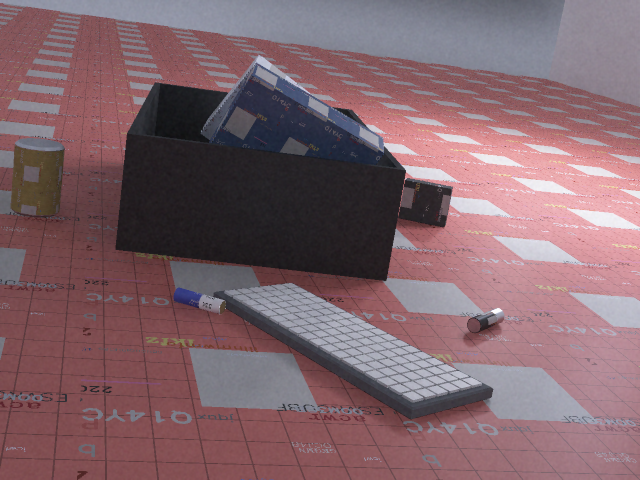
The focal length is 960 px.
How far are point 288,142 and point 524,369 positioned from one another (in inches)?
19.39

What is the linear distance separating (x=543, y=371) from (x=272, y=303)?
0.344 meters

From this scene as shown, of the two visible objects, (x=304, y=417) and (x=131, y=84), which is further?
(x=131, y=84)

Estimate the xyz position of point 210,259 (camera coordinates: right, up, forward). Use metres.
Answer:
(-0.159, -0.028, 1.397)

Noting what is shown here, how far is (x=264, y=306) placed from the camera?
1.197 metres

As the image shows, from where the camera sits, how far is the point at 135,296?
1.206 m

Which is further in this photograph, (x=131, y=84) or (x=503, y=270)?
(x=131, y=84)

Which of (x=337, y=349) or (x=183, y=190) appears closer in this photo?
(x=337, y=349)

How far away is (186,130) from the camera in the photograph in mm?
1929

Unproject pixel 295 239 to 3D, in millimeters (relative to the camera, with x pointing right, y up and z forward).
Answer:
(-36, 1, 1401)

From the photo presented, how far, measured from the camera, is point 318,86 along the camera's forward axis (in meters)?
3.864

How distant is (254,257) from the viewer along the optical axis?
140.3 cm

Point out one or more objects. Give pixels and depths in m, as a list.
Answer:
- battery [485,320]: 1.270 m
- keyboard [356,350]: 1.097 m

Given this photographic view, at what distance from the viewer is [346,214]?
139.8cm

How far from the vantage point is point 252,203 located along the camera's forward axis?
4.527 ft

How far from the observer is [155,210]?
1369 mm

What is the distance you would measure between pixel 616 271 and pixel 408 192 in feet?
1.329

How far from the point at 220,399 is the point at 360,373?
0.166m
